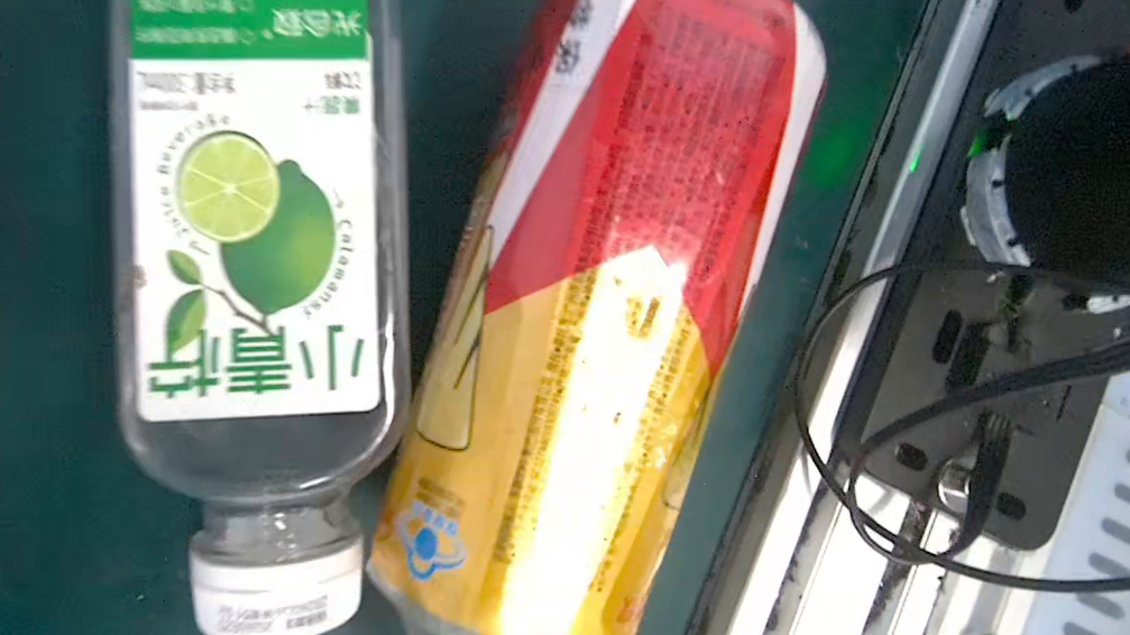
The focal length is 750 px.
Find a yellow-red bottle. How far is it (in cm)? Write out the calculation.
Location: (604, 300)
Endpoints: (435, 339), (704, 429)
Apparent size = √((704 − 435)² + (429 − 339)²) = 284 px
True size ≈ 6.1 cm
Distance = focal length × true size ÷ apparent size = 750 × 6.1 ÷ 284 = 16.1 cm
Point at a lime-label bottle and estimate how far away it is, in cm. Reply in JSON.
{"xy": [257, 221], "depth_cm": 16.9}
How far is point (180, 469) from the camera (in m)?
0.165
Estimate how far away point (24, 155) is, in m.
0.201
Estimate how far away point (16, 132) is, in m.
0.201
